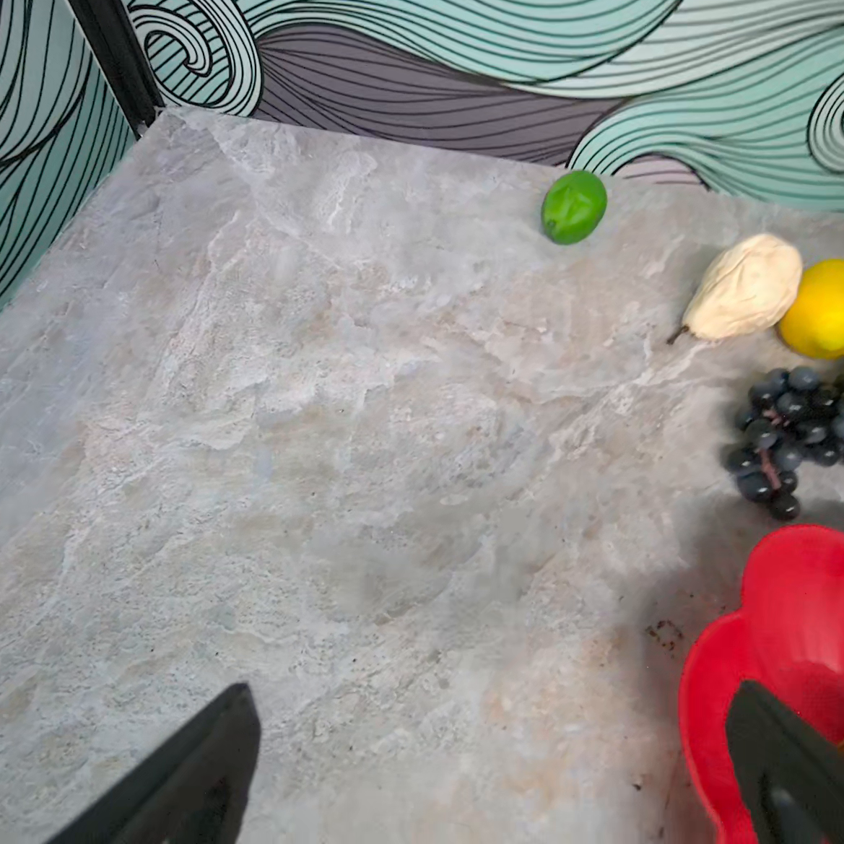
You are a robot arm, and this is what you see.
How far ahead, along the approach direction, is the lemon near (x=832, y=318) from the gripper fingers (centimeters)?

~31 cm

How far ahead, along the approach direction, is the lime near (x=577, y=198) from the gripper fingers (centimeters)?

~39 cm

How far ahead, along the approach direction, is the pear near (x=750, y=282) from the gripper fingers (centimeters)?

~31 cm

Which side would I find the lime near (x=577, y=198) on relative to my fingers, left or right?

right

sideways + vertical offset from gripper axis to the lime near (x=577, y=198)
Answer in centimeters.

7 cm right, 6 cm up

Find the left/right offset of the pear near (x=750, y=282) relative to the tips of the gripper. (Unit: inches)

8 in right

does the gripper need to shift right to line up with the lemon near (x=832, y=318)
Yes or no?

yes

